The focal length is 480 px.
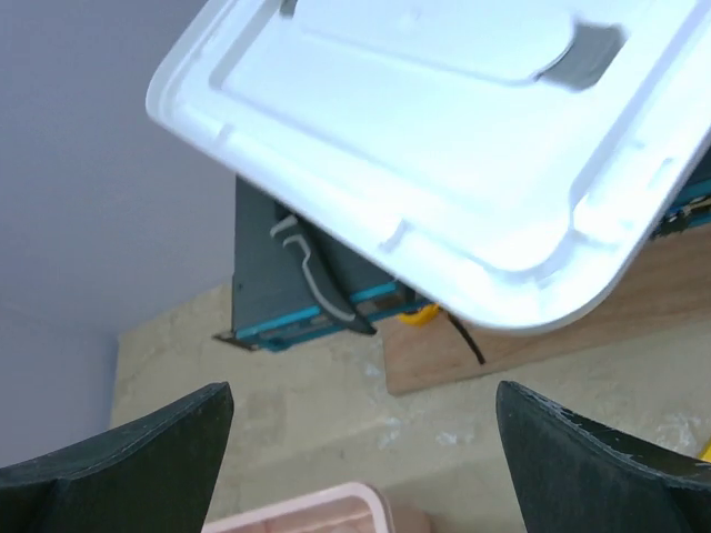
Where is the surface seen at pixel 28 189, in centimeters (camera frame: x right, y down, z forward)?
(-39.8, -9.4, 59.2)

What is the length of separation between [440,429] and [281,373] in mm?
255

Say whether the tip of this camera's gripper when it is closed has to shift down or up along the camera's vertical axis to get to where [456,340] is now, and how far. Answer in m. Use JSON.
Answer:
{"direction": "down", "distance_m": 0.048}

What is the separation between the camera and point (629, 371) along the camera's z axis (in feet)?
1.512

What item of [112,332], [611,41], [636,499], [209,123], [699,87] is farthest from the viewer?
[112,332]

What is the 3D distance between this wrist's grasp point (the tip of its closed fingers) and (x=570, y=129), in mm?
114

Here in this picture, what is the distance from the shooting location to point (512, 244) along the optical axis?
156 millimetres

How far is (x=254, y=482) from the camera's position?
0.645m

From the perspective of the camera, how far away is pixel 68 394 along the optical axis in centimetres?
83.1

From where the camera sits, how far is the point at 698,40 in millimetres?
153

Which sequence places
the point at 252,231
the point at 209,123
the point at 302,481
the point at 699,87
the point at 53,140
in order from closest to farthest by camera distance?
1. the point at 699,87
2. the point at 209,123
3. the point at 252,231
4. the point at 53,140
5. the point at 302,481

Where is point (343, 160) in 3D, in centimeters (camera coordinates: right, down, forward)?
(-0.5, -4.6, 21.0)

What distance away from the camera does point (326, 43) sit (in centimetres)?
26.0

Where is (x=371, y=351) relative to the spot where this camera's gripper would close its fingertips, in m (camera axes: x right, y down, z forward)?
(0.020, 0.073, 0.481)

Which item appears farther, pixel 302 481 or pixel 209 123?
pixel 302 481

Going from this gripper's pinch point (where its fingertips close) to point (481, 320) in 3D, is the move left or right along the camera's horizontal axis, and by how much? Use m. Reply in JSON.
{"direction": "right", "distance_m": 0.039}

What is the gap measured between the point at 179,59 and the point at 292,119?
0.114 metres

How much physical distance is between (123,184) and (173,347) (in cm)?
33.8

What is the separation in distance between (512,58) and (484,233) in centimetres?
8.0

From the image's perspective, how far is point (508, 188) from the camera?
6.62 inches

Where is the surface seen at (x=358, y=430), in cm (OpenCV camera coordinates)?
(0.4, 20.3, 59.3)

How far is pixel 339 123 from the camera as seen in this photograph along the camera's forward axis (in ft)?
0.743

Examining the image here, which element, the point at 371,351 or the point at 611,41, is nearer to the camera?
the point at 611,41

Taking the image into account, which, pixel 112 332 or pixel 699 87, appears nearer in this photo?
pixel 699 87

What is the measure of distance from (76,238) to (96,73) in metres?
0.293

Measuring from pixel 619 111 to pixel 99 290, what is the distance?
83.2 centimetres

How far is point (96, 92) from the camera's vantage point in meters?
0.493
